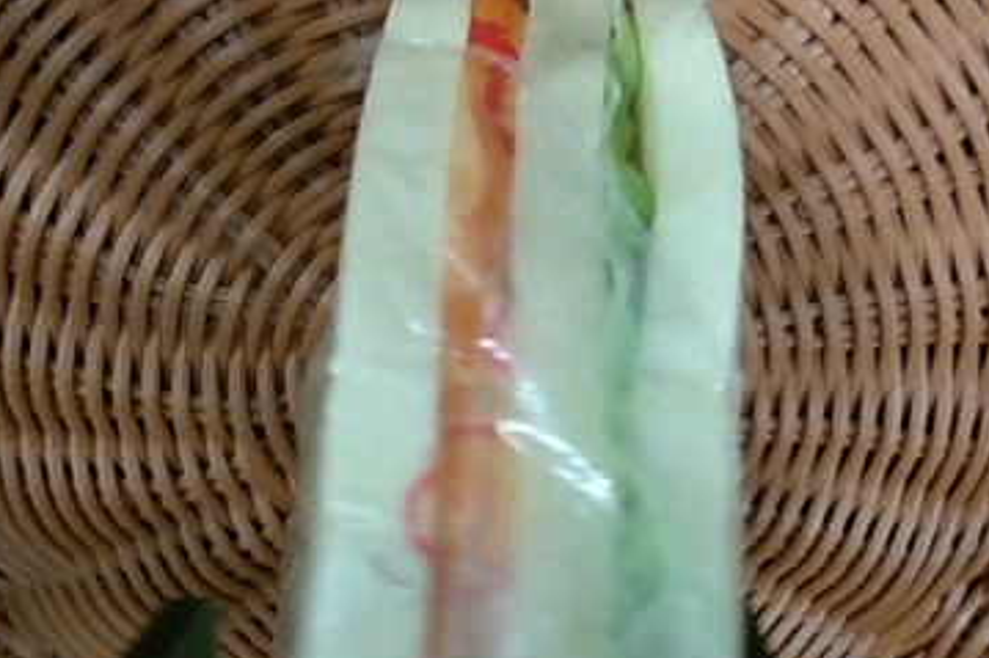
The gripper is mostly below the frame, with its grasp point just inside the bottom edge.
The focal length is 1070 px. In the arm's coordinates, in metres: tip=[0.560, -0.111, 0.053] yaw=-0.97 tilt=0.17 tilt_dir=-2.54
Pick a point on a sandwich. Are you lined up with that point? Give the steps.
Sandwich: pixel (516, 532)
Going straight down, the gripper lands at: (478, 505)
Error right in the picture ≈ 0.009 m
Error up in the picture ≈ 0.042 m (measured in the arm's xy plane; from this camera angle, the point appears below the landing spot)
Picture right, in the arm's axes = (cos(yaw), sin(yaw)) = (cos(-0.97), sin(-0.97)) = (0.565, -0.825)
Picture up, in the arm's axes = (-sin(yaw), cos(yaw)) = (0.825, 0.565)
Move = error right × picture right + error up × picture up = 0.009 × (0.565, -0.825) + 0.042 × (0.825, 0.565) = (0.040, 0.016) m
New position = tip + move = (0.560, -0.111) + (0.040, 0.016) = (0.600, -0.095) m
Length of the move = √(0.040² + 0.016²) = 0.043 m
Lined up (within 0.02 m)? 0.043 ≥ 0.02, so no
